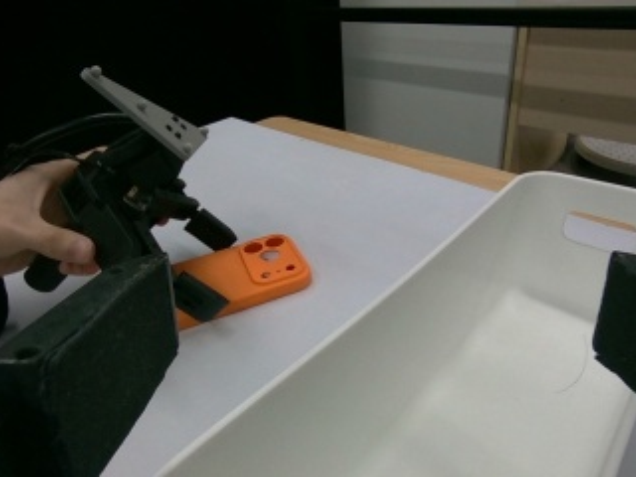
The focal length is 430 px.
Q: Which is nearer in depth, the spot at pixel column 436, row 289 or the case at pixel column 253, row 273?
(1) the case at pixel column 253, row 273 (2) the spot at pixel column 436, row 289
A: (2)
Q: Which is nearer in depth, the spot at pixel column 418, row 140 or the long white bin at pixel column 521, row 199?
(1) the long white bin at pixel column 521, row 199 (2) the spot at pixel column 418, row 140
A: (1)
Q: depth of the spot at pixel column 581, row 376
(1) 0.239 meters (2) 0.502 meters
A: (1)
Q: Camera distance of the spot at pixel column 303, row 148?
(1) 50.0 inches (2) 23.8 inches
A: (2)
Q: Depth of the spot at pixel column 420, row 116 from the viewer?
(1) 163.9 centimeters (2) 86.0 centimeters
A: (1)
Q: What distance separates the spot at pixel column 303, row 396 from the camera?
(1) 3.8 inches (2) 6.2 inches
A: (2)
